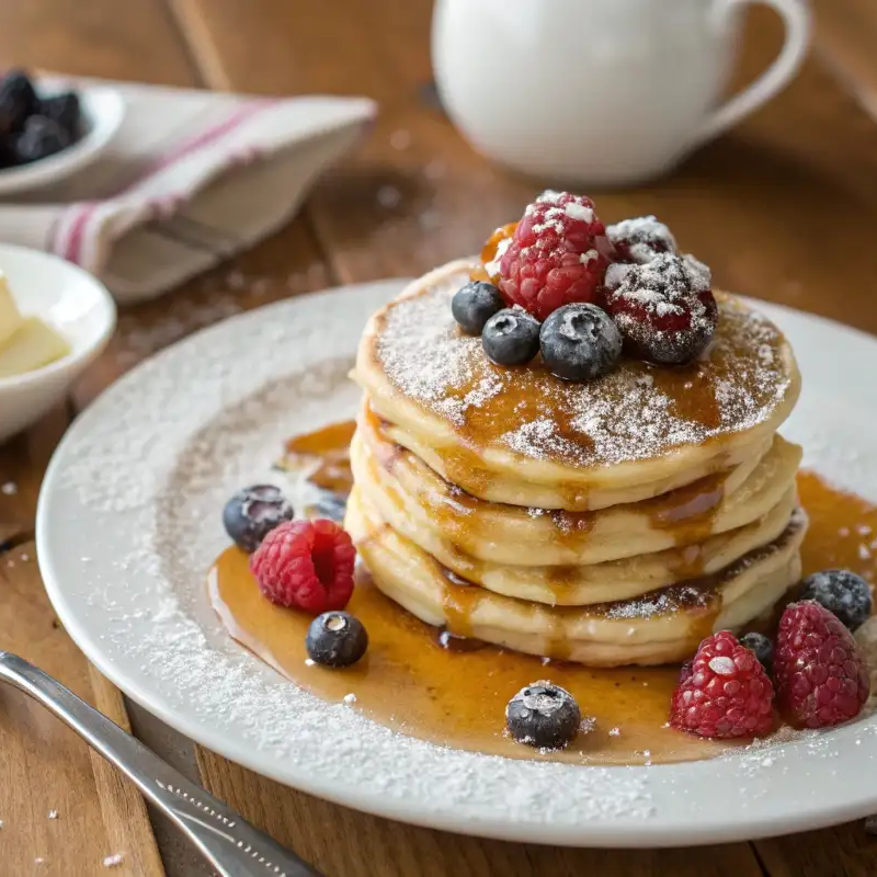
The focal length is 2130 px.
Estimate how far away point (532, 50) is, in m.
0.62
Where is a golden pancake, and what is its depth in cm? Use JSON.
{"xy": [579, 626], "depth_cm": 46.1}
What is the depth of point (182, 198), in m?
0.61
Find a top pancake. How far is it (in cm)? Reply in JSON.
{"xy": [568, 419], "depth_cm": 45.5}
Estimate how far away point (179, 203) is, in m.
0.61
